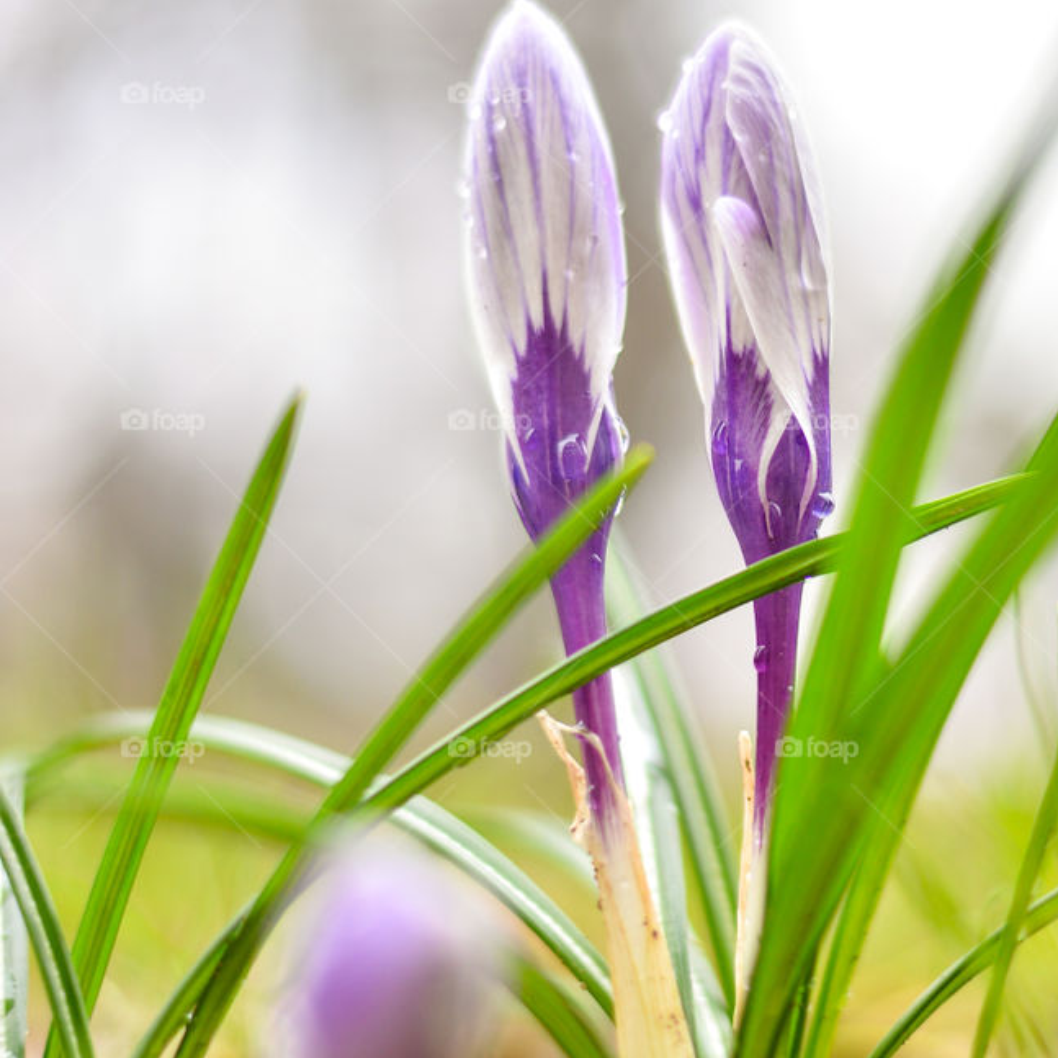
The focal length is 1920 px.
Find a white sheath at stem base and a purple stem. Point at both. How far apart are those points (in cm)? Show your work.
White sheath at stem base: at (645, 991), depth ≈ 13.0 cm
Purple stem: at (597, 690), depth ≈ 13.7 cm
Offset across the image ≈ 1.9 cm
Depth offset = 13.7 − 13.0 = 0.7 cm
Distance = √(offset across the image² + depth offset²) = √(1.9² + 0.7²) = 2.0 cm
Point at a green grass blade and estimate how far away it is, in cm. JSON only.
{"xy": [918, 705], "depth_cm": 12.2}
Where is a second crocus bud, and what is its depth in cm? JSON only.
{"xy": [551, 313], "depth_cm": 13.8}
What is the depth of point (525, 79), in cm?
13.8
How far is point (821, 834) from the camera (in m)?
0.121
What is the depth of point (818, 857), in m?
0.121
